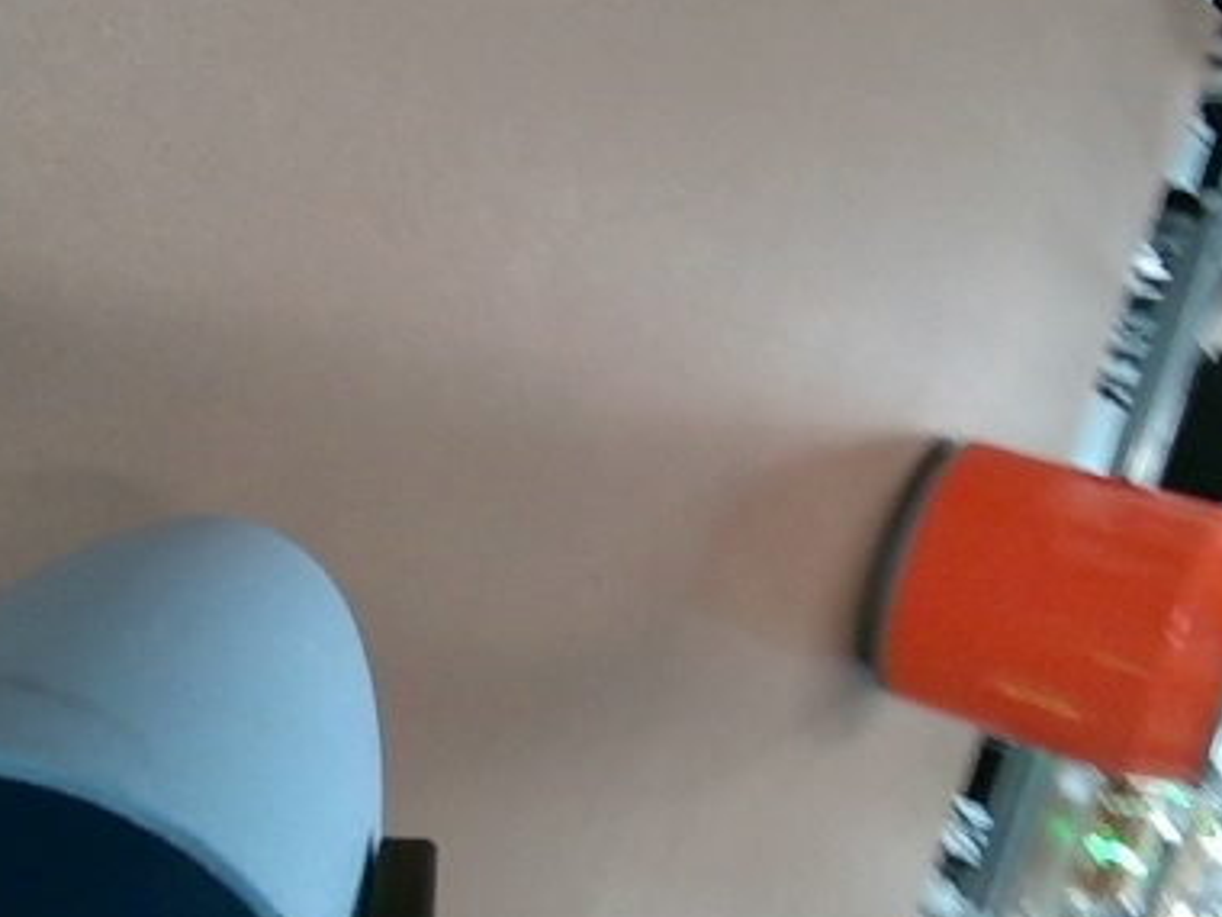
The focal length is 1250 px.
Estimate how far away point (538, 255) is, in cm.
39.8
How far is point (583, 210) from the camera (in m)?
0.41
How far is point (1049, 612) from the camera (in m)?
0.70
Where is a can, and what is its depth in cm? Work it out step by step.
Pixel: (1069, 612)
Endpoints: (1018, 741), (1104, 478)
Span in pixels = √((1104 - 1018)² + (741 - 478)²) = 277 px
Physical span ≈ 16.3 cm
Distance = focal length × physical span / span in pixels = 1250 × 16.3 / 277 = 73.6 cm
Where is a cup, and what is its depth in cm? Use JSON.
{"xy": [72, 770], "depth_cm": 11.3}
